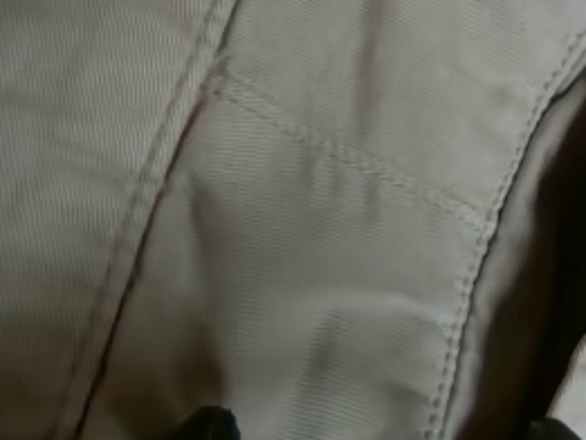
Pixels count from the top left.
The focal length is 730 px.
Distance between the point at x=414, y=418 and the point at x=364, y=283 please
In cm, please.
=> 2.6 cm
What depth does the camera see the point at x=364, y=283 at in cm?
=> 12.0 cm
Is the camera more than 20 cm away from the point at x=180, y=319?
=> no
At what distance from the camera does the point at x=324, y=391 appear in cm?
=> 12.1 cm
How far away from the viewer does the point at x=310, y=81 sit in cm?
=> 11.5 cm
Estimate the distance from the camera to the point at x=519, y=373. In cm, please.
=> 13.5 cm
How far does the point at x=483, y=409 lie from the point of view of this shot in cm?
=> 13.4 cm
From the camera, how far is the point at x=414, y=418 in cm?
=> 12.6 cm
